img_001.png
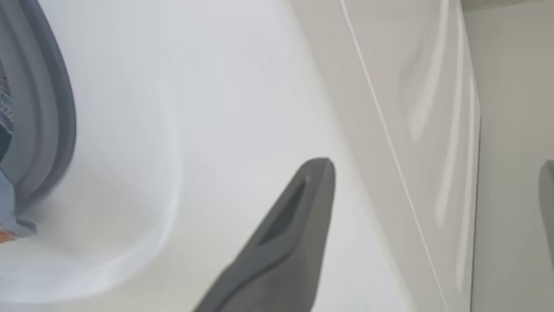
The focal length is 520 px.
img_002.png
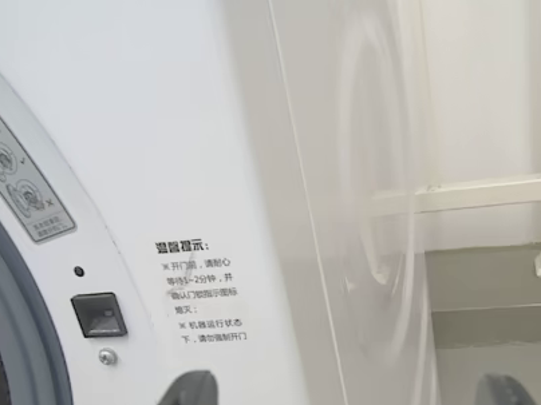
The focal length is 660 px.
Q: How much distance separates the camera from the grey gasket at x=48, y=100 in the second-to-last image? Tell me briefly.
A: 32.0 cm from the camera.
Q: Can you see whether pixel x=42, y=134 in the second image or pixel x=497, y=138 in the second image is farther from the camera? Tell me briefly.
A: Pixel x=497, y=138 in the second image.
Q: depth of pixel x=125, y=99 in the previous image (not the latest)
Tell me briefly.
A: That's 30.0 cm.
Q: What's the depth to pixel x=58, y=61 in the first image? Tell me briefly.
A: The camera is 30.3 cm from pixel x=58, y=61 in the first image.
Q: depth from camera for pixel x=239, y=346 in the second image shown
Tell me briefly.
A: It's about 27.1 cm away.
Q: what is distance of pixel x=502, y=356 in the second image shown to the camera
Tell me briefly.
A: 105.1 cm from the camera.
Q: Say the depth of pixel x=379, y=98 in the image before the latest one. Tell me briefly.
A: Roughly 29.8 cm.
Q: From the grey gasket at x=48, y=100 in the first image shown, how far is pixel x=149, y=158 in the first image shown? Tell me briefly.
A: Looks like 5.9 cm.
